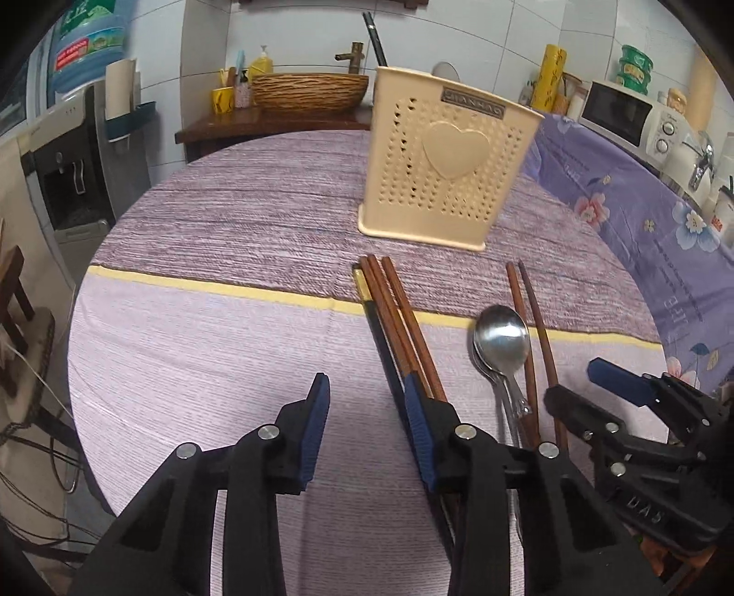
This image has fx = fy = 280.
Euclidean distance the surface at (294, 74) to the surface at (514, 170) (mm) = 697
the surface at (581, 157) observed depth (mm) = 634
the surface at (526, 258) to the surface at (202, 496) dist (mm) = 338
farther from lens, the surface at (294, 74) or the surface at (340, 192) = surface at (294, 74)
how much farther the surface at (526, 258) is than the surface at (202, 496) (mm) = 227
